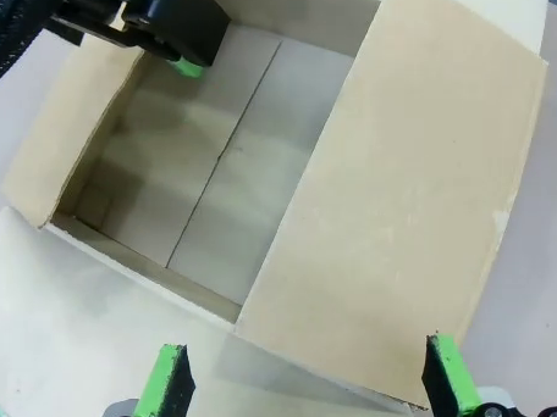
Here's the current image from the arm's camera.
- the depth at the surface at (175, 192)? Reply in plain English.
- The distance from the camera to the surface at (175, 192) is 394 mm.
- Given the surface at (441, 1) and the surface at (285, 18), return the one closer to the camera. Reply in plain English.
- Between the surface at (285, 18) and the surface at (441, 1), the nearer to the camera turns out to be the surface at (441, 1).
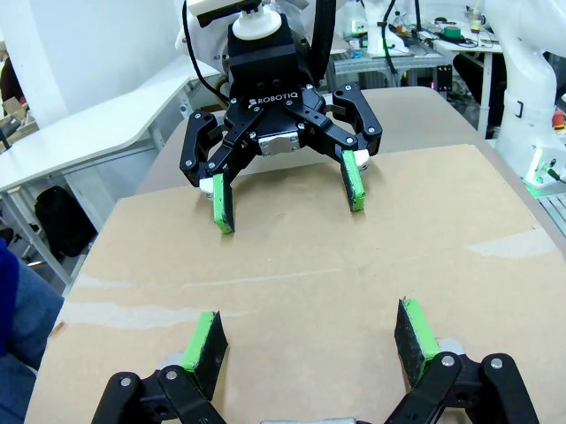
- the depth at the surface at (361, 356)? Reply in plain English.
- The distance from the camera to the surface at (361, 356) is 136 mm.
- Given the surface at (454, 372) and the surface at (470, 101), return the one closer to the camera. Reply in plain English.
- Between the surface at (470, 101) and the surface at (454, 372), the nearer to the camera turns out to be the surface at (454, 372).
